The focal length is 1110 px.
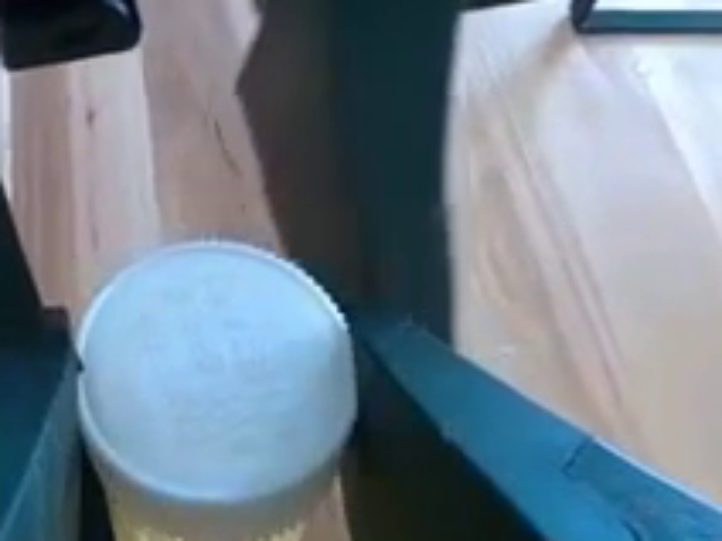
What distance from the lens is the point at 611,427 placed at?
0.333 metres

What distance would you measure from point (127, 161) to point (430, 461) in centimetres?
26.9

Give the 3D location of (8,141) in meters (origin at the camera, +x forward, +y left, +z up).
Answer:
(0.326, 0.108, 0.040)

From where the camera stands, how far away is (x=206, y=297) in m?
0.098

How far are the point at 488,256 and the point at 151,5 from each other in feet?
0.461

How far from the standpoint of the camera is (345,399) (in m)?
0.096

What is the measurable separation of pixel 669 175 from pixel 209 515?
32.3cm

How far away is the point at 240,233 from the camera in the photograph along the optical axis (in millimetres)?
333

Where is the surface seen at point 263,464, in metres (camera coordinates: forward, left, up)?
(0.093, 0.008, -0.016)

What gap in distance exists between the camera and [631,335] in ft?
1.153

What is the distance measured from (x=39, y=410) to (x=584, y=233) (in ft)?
0.993

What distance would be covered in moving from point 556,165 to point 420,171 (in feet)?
0.829

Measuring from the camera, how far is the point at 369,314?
0.350 feet

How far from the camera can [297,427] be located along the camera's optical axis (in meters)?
0.095

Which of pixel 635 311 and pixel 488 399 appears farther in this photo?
pixel 635 311

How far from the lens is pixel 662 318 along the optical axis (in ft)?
1.172

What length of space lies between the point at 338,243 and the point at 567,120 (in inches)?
10.57

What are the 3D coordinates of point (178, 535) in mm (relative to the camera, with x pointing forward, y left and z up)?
(94, 16, -22)

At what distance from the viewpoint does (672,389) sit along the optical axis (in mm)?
345
